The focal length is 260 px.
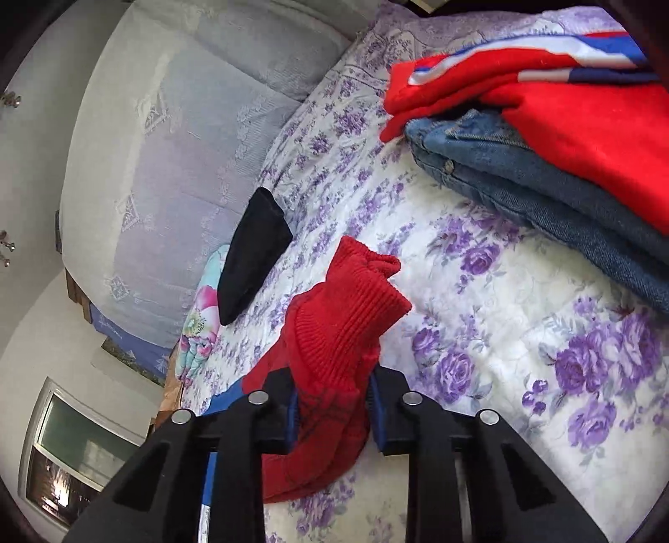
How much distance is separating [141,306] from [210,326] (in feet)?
2.507

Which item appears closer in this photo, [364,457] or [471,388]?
[471,388]

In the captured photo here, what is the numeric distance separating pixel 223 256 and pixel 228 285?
0.386m

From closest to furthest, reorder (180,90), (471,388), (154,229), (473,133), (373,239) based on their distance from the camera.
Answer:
1. (471,388)
2. (473,133)
3. (373,239)
4. (180,90)
5. (154,229)

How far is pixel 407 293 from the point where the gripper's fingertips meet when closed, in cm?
5.2

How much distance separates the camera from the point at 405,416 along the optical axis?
72mm

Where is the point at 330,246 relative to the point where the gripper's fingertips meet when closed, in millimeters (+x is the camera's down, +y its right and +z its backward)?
(-81, -8, -169)

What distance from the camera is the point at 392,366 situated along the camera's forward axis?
123 mm

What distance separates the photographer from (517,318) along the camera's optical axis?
0.258 feet

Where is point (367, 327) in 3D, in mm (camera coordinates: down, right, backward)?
(15, 11, -92)

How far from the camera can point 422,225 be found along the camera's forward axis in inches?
6.38

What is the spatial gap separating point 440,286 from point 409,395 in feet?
0.209

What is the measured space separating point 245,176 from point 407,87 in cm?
68.5

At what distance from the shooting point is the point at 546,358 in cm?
6.1

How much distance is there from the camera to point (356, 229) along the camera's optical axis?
0.836ft

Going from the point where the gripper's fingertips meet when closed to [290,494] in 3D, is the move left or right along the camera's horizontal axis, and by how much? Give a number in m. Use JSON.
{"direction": "left", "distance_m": 0.028}

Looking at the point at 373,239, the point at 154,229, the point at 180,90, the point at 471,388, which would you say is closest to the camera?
the point at 471,388

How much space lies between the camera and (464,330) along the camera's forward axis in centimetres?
9.8

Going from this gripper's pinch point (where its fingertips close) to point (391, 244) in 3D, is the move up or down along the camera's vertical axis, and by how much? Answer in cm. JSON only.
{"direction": "up", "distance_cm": 6.6}

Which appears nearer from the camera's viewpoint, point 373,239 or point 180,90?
point 373,239

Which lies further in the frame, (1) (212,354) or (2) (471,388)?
(1) (212,354)

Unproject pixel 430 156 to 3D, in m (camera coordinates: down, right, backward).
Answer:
(-0.092, 0.066, -0.158)

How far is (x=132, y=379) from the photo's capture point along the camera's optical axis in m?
1.471

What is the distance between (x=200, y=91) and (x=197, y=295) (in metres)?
0.671

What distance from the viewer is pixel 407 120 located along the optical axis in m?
0.180

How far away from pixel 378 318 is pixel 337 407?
1.46 inches

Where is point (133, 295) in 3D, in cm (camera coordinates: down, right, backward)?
(5.3, -104.2, -102.1)
